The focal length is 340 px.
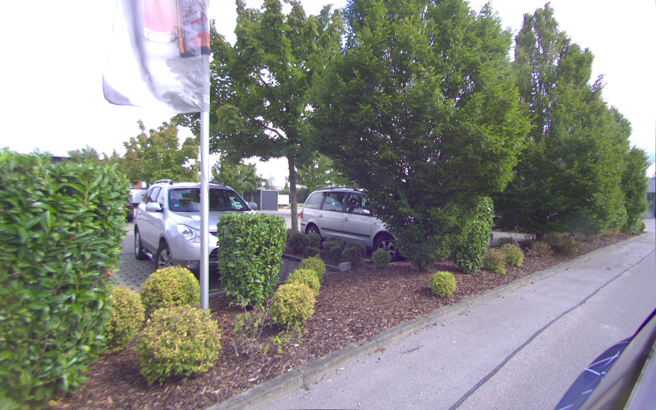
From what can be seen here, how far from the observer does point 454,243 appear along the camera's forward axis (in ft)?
18.9

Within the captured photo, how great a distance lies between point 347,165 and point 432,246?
1.87 metres

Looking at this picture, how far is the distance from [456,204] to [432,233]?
0.83 meters

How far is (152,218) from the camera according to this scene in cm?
658

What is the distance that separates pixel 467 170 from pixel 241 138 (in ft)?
17.3

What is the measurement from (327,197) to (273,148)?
7.21 feet

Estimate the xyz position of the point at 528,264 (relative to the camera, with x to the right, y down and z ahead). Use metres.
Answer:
(4.43, 1.33, 7.33)

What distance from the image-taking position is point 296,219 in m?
9.00

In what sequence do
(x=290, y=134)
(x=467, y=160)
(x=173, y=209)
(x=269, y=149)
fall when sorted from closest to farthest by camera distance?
1. (x=467, y=160)
2. (x=173, y=209)
3. (x=269, y=149)
4. (x=290, y=134)

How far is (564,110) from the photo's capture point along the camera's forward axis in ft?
27.6

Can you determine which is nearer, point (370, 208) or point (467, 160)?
point (467, 160)

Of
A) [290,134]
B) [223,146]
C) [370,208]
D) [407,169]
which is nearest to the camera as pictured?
[407,169]

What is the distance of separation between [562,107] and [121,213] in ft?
32.9

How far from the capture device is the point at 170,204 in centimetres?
712

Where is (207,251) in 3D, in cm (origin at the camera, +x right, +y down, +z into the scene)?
(-173, 73, 507)

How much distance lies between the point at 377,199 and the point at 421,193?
2.24 ft

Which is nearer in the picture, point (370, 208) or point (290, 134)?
point (370, 208)

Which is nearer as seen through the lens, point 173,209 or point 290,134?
point 173,209

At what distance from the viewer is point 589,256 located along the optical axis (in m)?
9.16

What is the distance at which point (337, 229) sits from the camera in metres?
9.21

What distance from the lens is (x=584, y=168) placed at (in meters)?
9.12

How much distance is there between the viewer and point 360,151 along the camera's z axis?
524 cm

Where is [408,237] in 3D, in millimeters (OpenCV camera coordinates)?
(1400, 583, 5598)
